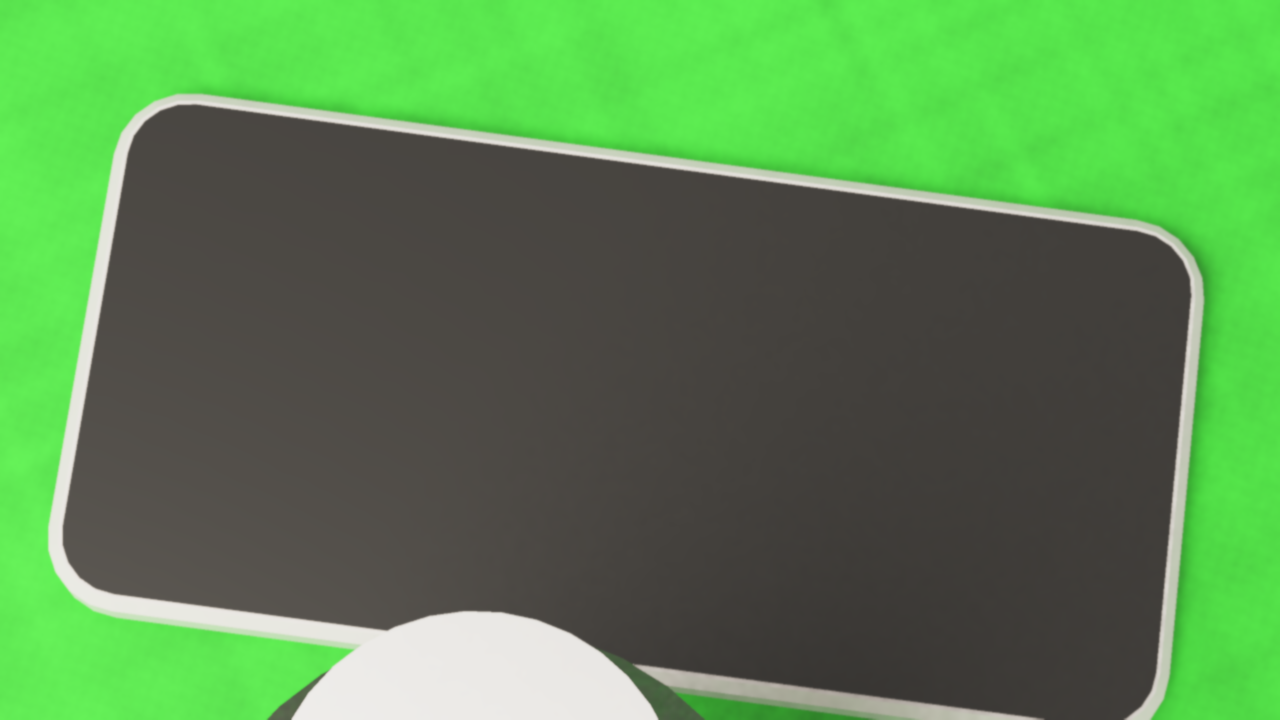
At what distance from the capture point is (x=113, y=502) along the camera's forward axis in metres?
0.478

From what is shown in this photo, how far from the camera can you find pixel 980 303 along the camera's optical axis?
489 millimetres

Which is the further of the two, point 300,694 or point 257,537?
point 257,537

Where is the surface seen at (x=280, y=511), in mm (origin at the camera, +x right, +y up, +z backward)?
(-50, -21, -478)

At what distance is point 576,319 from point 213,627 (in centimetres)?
6.6

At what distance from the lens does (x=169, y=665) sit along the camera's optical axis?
48.1 cm

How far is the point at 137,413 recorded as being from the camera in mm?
481

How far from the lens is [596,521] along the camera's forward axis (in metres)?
0.480

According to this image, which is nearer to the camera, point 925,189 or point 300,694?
point 300,694

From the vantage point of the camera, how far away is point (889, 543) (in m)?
0.480

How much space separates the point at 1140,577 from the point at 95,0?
172mm

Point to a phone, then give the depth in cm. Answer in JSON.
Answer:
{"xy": [632, 414], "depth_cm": 48.4}

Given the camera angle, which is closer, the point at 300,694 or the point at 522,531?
the point at 300,694

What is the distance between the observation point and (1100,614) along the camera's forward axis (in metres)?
0.479

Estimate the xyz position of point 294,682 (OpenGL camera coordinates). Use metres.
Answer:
(-0.048, -0.045, -0.481)

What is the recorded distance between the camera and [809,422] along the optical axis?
484mm

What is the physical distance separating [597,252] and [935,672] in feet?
0.249

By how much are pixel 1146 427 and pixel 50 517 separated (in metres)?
0.155
